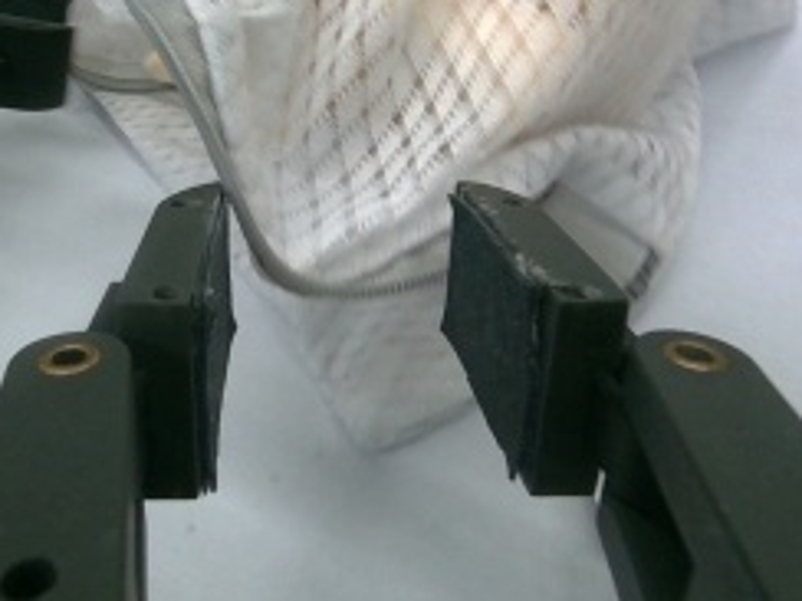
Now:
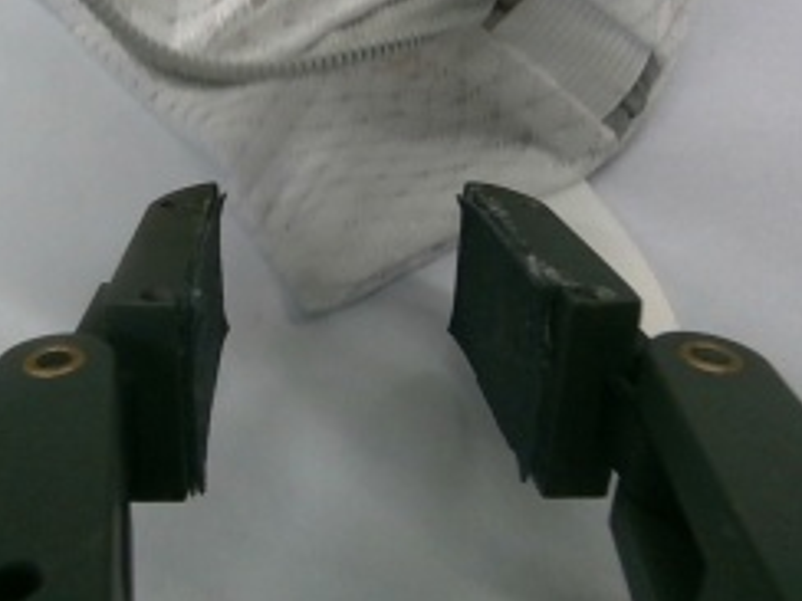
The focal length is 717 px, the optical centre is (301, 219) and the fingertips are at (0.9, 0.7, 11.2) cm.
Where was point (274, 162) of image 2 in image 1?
[336, 319]
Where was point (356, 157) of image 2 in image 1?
[405, 320]
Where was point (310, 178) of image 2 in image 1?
[366, 336]
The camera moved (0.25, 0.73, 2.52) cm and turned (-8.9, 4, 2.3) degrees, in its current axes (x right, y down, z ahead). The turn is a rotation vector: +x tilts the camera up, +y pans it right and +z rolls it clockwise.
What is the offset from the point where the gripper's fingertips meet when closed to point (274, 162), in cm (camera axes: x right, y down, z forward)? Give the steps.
Same point in image 1: (336, 319)
Lens distortion: small
Without the rotation = (336, 319) rotated by (8.9, -4, -2.3) degrees = (287, 206)
Disparity in y = 206 - 162 = 44 px
Pixels from centre = 206 - 219 = -13 px
Depth = (focal length * move down - pixels from centre * move ahead) / disparity = (717 * 0.73 - (-13) * 2.52) / 44 = (523.41 - (-32.76)) / 44 = 556.17 / 44 = 12.6 cm
Right of the camera = (x - centre x) * depth / focal length = (274 - 301) * 12.6 / 717 = -0.5 cm
Down from the camera = (y - centre y) * depth / focal length = (162 - 219) * 12.6 / 717 = -1.0 cm
Offset = (right, down, depth) - fingertips = (-0.5, -1.0, 12.6) - (0.9, 0.7, 11.2) = (-1.4, -1.7, 1.4) cm
Would the fingertips close on that exact spot? no
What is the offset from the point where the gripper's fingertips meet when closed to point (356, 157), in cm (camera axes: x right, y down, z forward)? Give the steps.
Same point in image 1: (405, 320)
Lens distortion: small
Without the rotation = (405, 320) rotated by (8.9, -4, -2.3) degrees = (355, 204)
Disparity in y = 204 - 157 = 47 px
Pixels from centre = 204 - 219 = -15 px
Depth = (focal length * move down - pixels from centre * move ahead) / disparity = (717 * 0.73 - (-15) * 2.52) / 47 = (523.41 - (-37.8)) / 47 = 561.21 / 47 = 11.9 cm
Right of the camera = (x - centre x) * depth / focal length = (356 - 301) * 11.9 / 717 = 0.9 cm
Down from the camera = (y - centre y) * depth / focal length = (157 - 219) * 11.9 / 717 = -1.0 cm
Offset = (right, down, depth) - fingertips = (0.9, -1.0, 11.9) - (0.9, 0.7, 11.2) = (0.0, -1.7, 0.7) cm
Would the fingertips close on that exact spot? maybe
